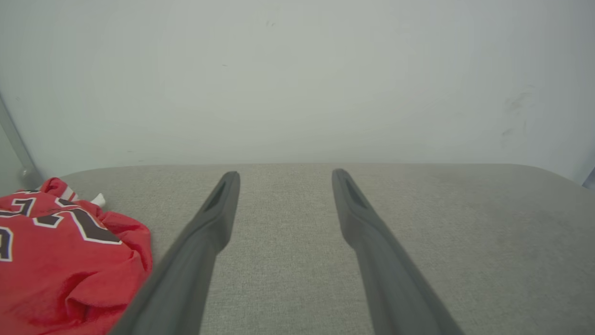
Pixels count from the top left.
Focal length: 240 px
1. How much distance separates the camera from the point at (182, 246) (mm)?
Estimated at 68 mm.
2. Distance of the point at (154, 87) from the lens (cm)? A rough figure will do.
It's roughly 54 cm from the lens.
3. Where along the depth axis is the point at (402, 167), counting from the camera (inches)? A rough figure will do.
Roughly 19 in.
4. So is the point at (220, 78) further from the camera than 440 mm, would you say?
yes
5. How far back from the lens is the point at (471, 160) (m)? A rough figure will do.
Around 0.74 m.
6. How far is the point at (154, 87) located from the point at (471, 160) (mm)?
Somewhere around 943 mm.
